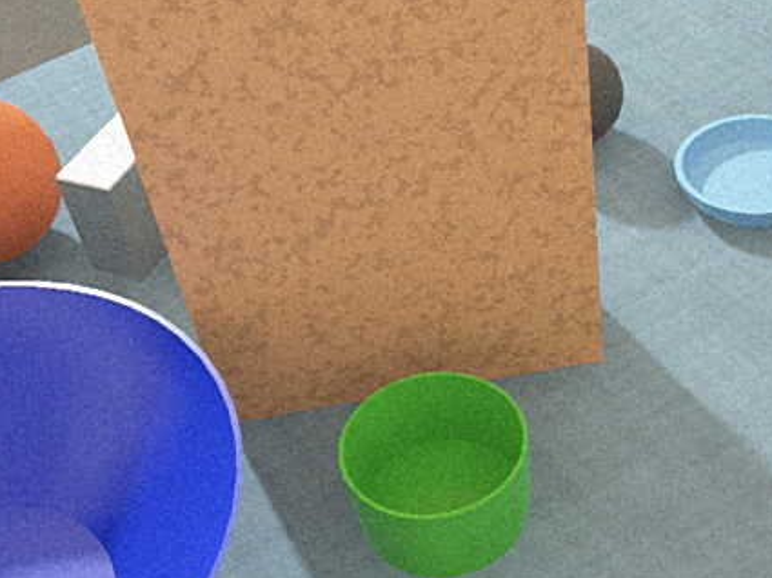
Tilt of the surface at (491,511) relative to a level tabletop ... 88 deg
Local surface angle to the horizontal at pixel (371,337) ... 90 deg
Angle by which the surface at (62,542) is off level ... 0 deg
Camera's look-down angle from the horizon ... 42 deg
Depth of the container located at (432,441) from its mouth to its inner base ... 1.1 inches
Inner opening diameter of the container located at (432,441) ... 2.0 inches
